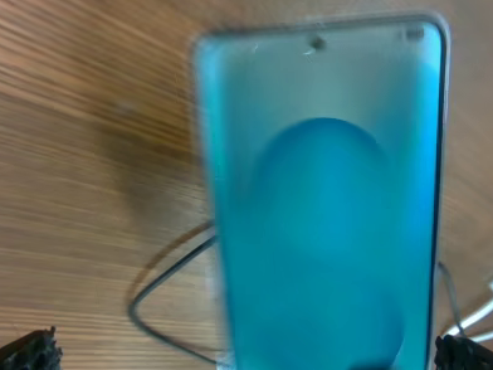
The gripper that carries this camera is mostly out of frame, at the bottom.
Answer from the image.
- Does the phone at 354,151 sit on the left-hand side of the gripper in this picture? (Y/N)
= N
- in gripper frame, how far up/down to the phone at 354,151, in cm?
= up 3.5
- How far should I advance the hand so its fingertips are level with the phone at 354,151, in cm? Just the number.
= 4.4
